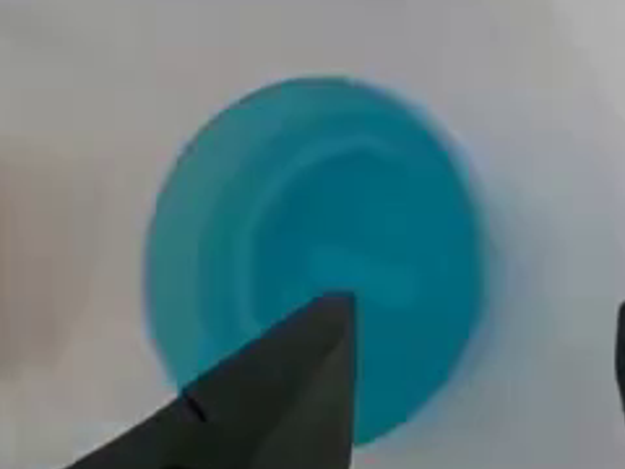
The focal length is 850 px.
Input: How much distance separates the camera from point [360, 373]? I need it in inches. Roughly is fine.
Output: 11 inches
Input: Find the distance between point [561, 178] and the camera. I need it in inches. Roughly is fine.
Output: 11 inches
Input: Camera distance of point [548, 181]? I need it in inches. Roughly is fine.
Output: 11 inches
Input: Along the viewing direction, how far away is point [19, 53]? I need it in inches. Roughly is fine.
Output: 15 inches
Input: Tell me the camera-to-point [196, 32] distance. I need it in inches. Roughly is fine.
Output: 13 inches
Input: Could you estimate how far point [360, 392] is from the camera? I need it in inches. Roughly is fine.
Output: 11 inches
